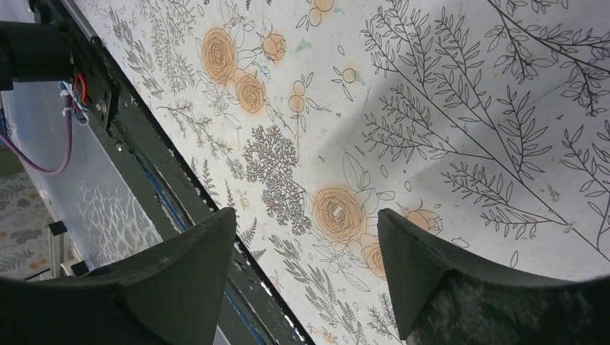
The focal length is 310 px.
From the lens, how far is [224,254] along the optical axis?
0.127 m

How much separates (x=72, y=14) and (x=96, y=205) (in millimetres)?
281

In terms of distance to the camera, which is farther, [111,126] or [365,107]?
[111,126]

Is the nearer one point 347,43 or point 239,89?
point 347,43

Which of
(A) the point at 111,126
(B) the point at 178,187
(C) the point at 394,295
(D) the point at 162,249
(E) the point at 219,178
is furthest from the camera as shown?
(A) the point at 111,126

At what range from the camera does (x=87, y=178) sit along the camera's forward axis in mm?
485

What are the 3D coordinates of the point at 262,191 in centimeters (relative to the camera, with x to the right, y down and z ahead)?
(-3.5, 1.2, 24.6)

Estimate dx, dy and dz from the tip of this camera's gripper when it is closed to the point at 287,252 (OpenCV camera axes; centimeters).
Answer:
(-1.5, 4.3, 9.9)

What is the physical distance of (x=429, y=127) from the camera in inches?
6.14

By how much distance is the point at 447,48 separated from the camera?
0.141m

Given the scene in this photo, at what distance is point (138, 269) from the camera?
74 millimetres

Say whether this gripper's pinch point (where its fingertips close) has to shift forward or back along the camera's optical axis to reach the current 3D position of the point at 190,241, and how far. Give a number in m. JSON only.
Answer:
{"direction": "back", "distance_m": 0.052}

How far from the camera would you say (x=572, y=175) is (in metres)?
0.127

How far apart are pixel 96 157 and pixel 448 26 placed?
18.47 inches

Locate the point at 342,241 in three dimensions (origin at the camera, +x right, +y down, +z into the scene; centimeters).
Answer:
(2.4, 4.4, 21.1)

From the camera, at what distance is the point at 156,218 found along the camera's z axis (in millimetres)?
366

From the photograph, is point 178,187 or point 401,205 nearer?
point 401,205

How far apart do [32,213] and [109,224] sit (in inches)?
71.01

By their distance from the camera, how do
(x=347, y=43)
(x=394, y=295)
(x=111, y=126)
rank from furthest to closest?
(x=111, y=126) → (x=347, y=43) → (x=394, y=295)

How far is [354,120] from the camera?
0.180m

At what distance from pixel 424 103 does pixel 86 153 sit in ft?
1.603

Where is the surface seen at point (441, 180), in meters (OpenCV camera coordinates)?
(0.069, 0.002, 0.160)

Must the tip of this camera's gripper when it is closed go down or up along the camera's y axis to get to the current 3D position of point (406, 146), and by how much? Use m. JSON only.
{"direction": "up", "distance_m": 0.033}

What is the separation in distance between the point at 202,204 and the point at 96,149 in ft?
0.774

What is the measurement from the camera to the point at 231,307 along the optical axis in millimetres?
324

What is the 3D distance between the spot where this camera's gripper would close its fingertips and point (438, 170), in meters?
0.071

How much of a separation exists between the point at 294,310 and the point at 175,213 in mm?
170
